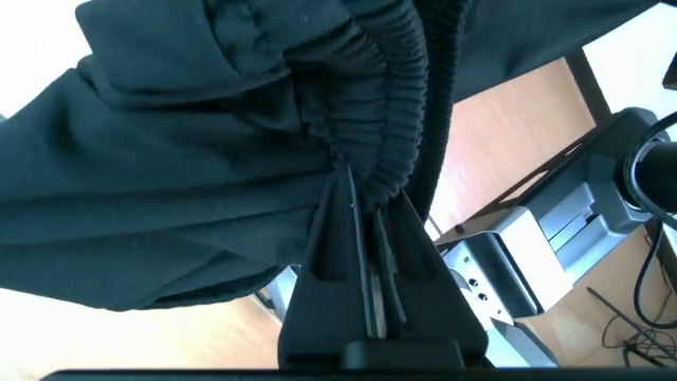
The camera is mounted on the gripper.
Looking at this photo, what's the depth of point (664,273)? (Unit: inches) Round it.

72 inches

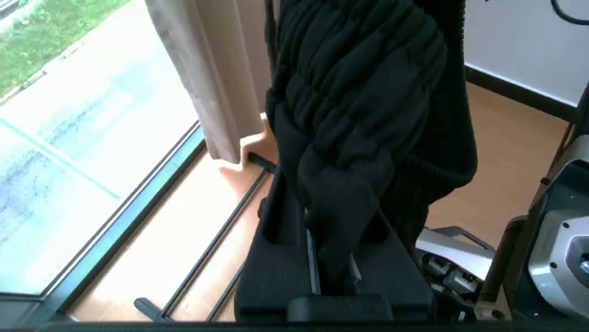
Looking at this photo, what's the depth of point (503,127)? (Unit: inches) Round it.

62 inches

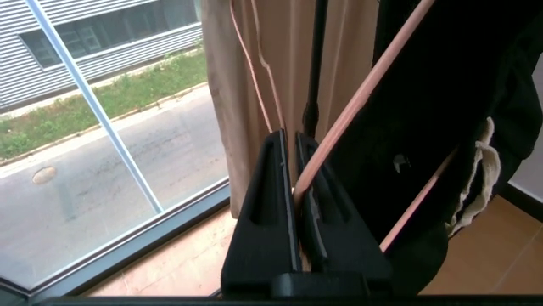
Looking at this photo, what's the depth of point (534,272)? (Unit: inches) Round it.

47 inches

